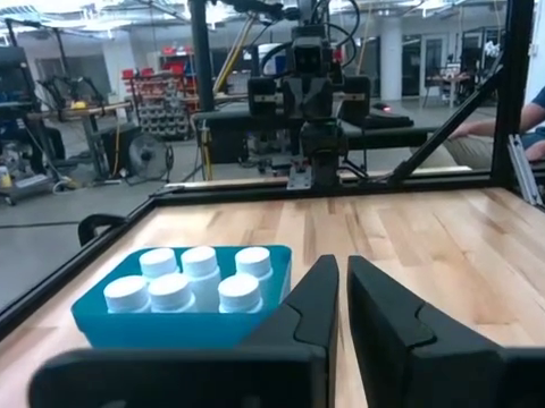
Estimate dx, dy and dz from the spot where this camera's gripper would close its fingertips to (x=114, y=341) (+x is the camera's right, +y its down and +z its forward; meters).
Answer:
(-0.154, 0.097, 0.216)

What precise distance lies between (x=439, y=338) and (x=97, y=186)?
4384mm

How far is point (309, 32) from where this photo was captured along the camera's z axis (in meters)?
0.564

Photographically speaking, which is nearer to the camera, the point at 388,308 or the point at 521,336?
the point at 388,308

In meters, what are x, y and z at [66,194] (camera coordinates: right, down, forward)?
(-2.047, -0.096, 3.874)

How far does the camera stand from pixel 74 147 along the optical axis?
416.1 cm

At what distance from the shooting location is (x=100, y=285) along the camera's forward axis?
38.0cm

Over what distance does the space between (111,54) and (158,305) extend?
4.454 m

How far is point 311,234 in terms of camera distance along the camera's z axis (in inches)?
23.35

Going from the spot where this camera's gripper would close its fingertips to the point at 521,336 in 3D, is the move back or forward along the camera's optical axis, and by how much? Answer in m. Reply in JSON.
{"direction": "forward", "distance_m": 0.216}

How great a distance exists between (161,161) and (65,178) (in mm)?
977

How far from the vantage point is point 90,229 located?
672mm

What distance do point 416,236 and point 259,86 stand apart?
0.336 m

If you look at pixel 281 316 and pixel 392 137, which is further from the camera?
pixel 392 137

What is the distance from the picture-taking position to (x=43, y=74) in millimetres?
4044

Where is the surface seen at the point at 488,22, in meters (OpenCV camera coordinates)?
(2.219, -1.875, 3.557)

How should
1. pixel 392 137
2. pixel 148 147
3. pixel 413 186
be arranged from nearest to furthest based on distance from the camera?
pixel 413 186 < pixel 392 137 < pixel 148 147

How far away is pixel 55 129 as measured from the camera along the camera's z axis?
3969mm

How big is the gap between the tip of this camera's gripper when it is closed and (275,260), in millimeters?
304

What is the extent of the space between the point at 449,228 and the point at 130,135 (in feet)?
12.079

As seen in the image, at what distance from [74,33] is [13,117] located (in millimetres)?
1069

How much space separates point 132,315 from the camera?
1.044 feet

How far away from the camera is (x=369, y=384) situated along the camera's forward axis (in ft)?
0.256

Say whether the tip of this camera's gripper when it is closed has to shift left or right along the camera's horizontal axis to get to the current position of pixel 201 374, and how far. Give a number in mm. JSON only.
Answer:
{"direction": "left", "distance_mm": 28}

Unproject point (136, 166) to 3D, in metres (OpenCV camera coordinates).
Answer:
(-1.337, -0.378, 3.802)

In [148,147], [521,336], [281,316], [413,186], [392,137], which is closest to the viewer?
[281,316]

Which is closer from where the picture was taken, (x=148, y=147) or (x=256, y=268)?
(x=256, y=268)
